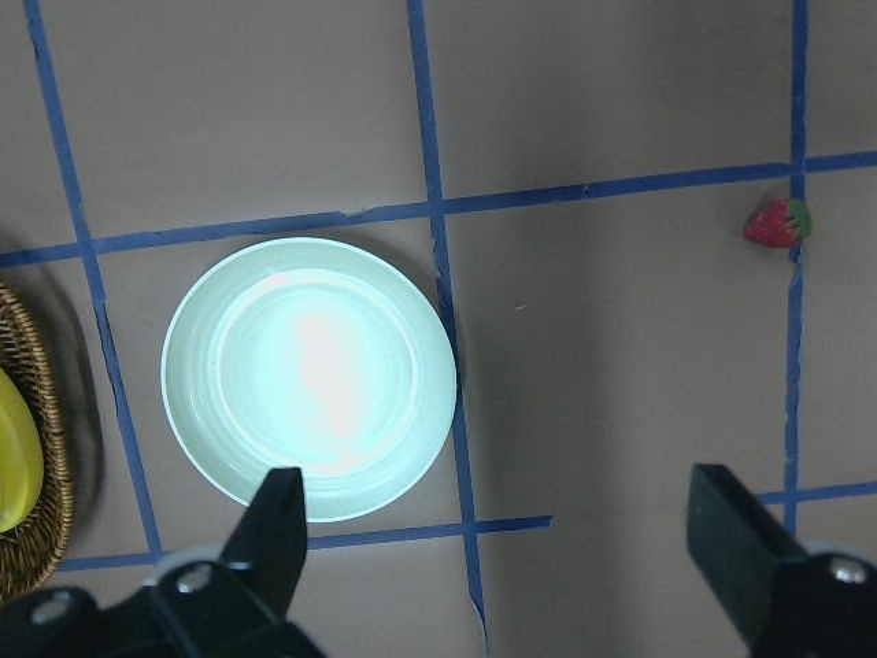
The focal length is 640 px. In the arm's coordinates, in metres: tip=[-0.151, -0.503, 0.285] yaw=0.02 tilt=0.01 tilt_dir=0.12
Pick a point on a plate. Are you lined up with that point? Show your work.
Plate: at (309, 357)
Where the gripper would land: (469, 298)
Error right in the image ~ -0.112 m
Error up in the image ~ -0.038 m
Image right, in the arm's axes = (cos(yaw), sin(yaw)) = (cos(0.02), sin(0.02)) = (1.000, 0.020)
Image up, in the arm's axes = (-sin(yaw), cos(yaw)) = (-0.020, 1.000)
Move = error right * image right + error up * image up = -0.112 * (1.000, 0.020) + (-0.038) * (-0.020, 1.000) = (-0.111, -0.040) m
Target = tip + move = (-0.151, -0.503) + (-0.111, -0.040) = (-0.262, -0.543) m
Distance to move = sqrt((-0.111)**2 + (-0.040)**2) = 0.118 m
Lined up (within 0.02 m)? 0.118 >= 0.02, so no
